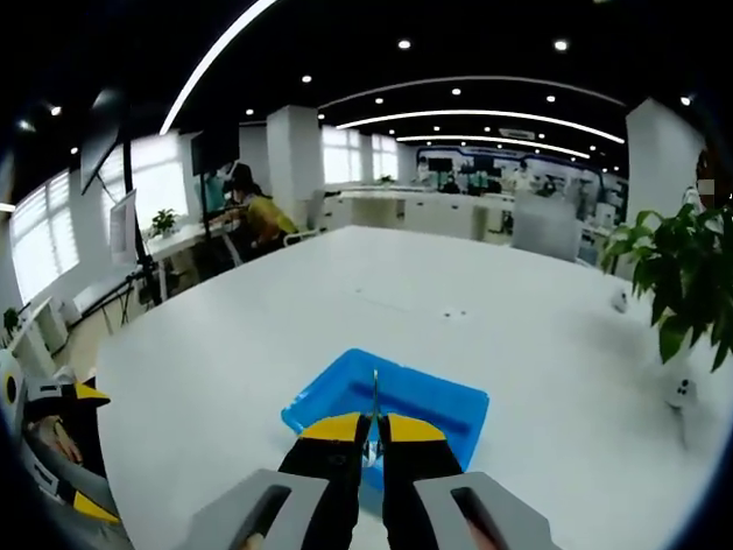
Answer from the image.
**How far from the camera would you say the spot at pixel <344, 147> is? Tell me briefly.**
Maybe 5.17 meters.

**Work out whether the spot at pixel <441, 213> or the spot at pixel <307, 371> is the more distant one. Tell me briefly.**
Probably the spot at pixel <441, 213>.

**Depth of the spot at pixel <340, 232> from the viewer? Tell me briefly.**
Somewhere near 1.09 meters.

